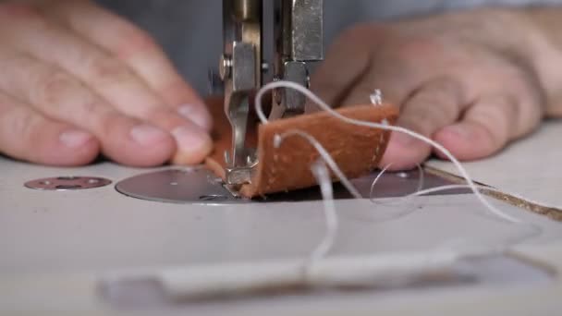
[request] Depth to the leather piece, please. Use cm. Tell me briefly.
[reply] About 47.9 centimeters from the camera.
